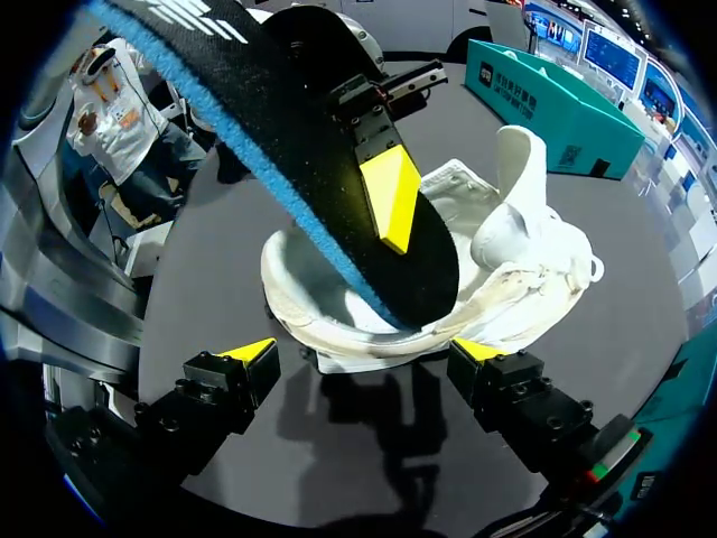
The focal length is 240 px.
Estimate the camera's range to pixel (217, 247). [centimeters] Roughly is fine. 26 centimeters
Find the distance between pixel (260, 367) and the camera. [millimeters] 85 millimeters
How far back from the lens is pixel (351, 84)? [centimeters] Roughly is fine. 11 centimeters
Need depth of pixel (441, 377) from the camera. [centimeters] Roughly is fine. 17 centimeters
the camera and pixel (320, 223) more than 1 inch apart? Yes
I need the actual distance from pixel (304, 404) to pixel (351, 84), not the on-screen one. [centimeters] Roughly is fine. 24 centimeters
